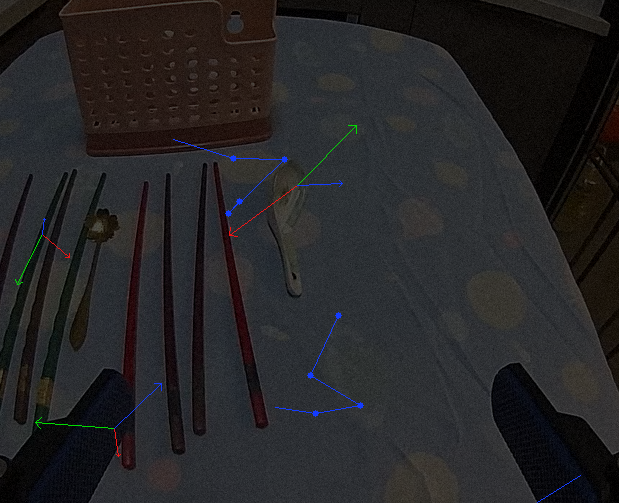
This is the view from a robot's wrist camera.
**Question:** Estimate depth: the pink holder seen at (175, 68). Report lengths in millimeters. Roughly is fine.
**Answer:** Approx. 343 mm.

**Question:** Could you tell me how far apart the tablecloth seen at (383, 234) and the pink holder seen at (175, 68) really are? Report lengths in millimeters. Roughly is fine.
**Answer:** Approx. 223 mm.

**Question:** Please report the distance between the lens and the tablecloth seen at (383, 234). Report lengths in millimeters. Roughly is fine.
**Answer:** Approx. 353 mm.

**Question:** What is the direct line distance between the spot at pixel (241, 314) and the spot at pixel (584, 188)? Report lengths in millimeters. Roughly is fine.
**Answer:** Approx. 1304 mm.

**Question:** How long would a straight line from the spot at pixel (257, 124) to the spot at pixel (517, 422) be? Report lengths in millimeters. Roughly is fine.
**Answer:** Approx. 373 mm.

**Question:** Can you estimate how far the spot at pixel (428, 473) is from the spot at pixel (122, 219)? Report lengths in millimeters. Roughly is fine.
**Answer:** Approx. 291 mm.

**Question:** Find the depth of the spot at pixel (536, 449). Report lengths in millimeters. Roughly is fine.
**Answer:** Approx. 83 mm.

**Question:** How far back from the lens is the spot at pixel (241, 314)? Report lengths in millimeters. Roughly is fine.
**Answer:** Approx. 290 mm.

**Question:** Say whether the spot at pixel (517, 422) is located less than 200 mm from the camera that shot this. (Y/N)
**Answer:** Y.

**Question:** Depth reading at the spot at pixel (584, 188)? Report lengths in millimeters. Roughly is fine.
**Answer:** Approx. 1200 mm.

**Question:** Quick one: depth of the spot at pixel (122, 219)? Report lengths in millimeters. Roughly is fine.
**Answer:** Approx. 340 mm.

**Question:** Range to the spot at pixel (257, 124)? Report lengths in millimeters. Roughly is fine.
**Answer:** Approx. 415 mm.

